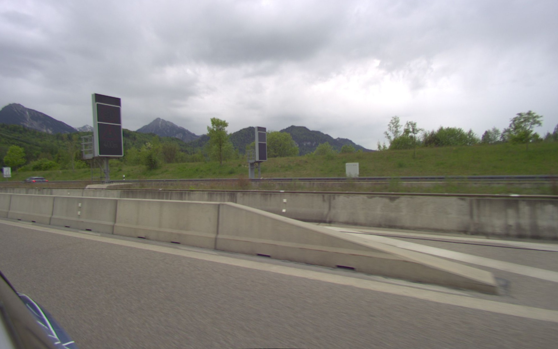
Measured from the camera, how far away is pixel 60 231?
8.08m

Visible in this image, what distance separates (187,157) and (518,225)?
51368mm

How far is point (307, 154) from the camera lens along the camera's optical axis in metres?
43.5

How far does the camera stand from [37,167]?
75.1 metres

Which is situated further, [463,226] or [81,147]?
[81,147]

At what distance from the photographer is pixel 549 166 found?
2283 cm

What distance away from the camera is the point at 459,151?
31.1m

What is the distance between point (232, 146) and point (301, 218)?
3971cm

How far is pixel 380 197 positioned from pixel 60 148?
83192 millimetres

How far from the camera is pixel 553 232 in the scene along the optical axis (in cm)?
596

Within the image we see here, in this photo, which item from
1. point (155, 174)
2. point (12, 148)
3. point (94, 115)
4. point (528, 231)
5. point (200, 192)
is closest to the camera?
point (528, 231)

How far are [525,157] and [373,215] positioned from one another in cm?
2720

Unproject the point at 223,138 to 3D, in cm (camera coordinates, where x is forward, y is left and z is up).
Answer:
(3997, 701, 477)

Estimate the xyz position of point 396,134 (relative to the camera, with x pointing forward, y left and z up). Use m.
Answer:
(45.81, -19.23, 5.96)

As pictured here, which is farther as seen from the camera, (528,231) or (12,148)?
(12,148)

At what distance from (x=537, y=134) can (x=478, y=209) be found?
40484 mm

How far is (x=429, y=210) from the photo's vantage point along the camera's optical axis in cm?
720

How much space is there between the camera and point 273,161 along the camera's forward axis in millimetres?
39657

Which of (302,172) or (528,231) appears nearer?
(528,231)

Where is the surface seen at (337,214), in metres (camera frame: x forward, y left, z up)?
(8.37, -1.81, -1.14)

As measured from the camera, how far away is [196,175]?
39.2 metres

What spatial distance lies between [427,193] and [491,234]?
1549 mm

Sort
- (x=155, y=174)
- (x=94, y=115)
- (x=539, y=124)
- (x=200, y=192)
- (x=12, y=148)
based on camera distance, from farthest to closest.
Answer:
(x=12, y=148) → (x=155, y=174) → (x=539, y=124) → (x=94, y=115) → (x=200, y=192)
